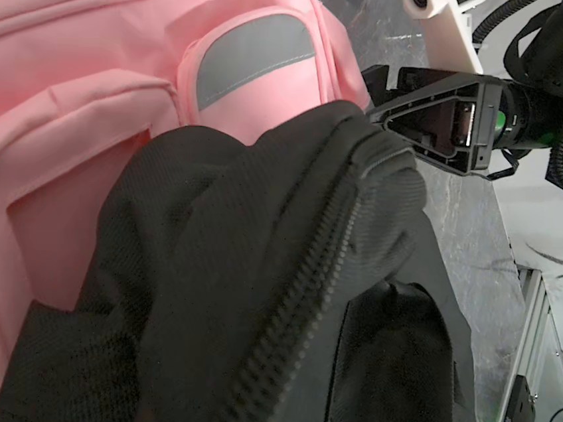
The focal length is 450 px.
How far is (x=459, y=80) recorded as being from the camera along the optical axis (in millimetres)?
304

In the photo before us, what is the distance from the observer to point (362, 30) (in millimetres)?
461

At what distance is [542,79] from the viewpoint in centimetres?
34.4

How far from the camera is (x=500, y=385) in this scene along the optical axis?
710 millimetres

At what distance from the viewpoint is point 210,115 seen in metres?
0.22

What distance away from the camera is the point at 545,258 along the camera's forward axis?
2.870 ft

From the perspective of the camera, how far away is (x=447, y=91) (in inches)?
11.99

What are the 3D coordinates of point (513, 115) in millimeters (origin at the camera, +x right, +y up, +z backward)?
(161, 67, -339)

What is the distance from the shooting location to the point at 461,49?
326 mm

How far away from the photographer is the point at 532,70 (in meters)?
0.35
